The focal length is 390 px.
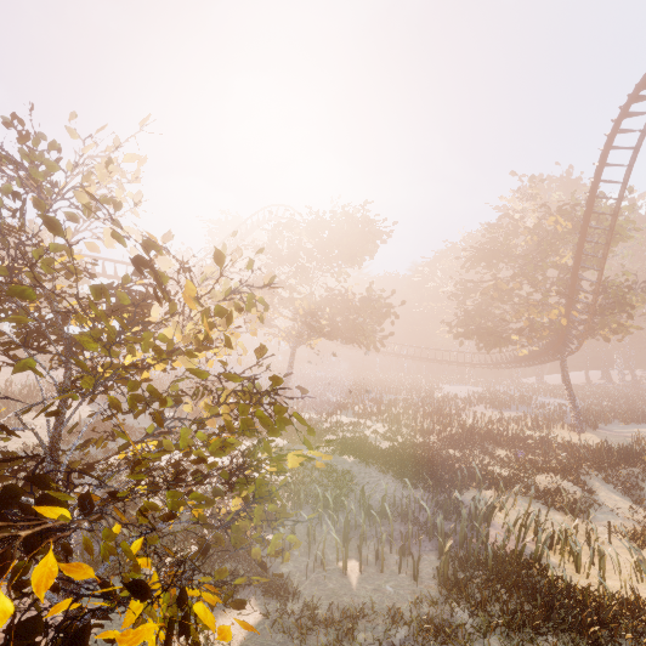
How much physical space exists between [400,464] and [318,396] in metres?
17.5

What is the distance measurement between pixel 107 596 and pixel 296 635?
5.72 meters

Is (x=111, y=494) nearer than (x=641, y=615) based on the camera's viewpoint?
Yes

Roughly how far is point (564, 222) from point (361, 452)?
23758 millimetres

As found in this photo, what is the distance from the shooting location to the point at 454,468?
18855 millimetres

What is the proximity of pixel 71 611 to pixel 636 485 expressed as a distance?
23.1 meters

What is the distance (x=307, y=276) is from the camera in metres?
27.3

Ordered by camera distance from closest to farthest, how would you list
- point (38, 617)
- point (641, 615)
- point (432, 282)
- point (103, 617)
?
point (38, 617) < point (103, 617) < point (641, 615) < point (432, 282)

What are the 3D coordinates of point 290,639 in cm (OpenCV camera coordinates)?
(-58, 564, 676)

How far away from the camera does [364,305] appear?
25.0 m

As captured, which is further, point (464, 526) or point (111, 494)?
point (464, 526)

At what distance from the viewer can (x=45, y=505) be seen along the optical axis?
2.35m

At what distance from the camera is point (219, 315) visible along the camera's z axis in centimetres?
356

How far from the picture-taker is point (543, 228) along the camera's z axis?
37829 millimetres

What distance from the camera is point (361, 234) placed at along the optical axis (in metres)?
26.2

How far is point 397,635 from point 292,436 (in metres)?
15.2

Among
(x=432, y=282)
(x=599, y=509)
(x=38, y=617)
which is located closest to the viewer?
(x=38, y=617)

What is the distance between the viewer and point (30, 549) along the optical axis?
210 cm

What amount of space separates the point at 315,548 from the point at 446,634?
4.04m

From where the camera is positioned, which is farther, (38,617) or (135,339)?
(135,339)

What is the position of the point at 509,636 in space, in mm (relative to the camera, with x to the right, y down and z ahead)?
(3421, 5784, 7151)

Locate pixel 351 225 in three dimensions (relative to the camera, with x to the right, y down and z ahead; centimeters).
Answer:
(183, -643, 2589)

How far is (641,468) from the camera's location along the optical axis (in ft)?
63.1
